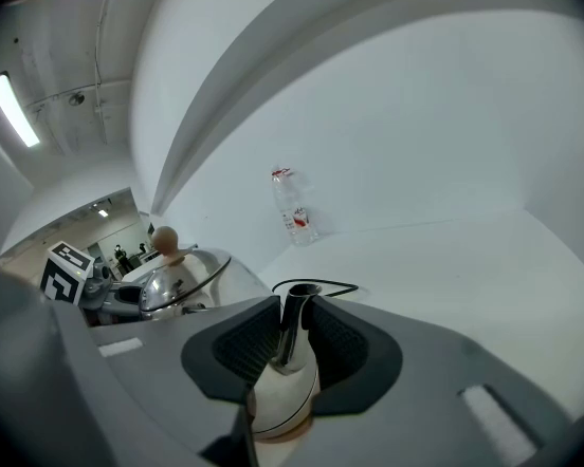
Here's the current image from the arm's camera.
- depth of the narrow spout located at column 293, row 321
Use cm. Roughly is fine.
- around 10 cm
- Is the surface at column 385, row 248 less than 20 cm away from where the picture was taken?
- no
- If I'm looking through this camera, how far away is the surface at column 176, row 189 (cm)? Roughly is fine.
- around 139 cm
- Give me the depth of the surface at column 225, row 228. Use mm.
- around 1082 mm
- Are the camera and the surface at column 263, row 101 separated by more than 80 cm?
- no
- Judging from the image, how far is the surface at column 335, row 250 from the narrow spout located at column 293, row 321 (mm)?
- around 407 mm
